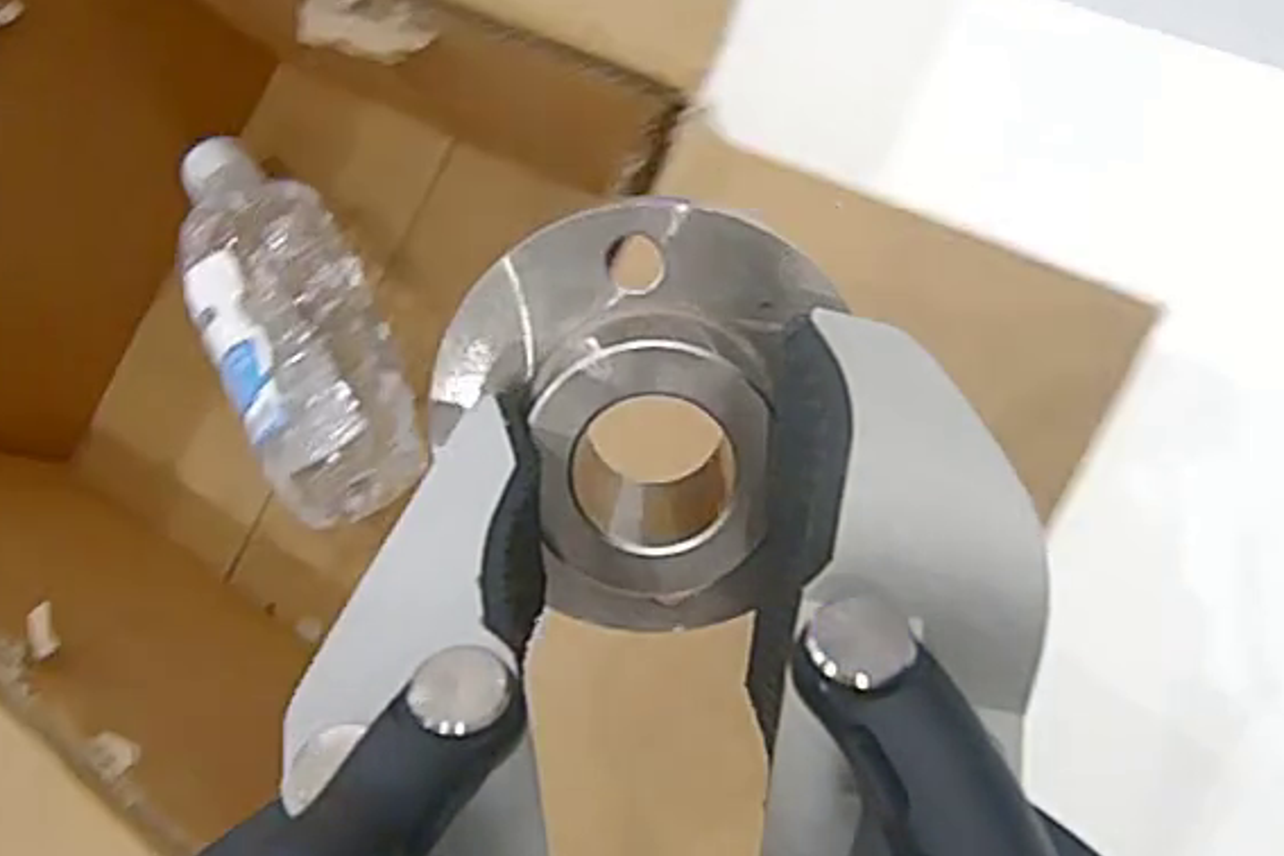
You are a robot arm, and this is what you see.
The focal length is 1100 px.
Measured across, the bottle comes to 2.6 in.
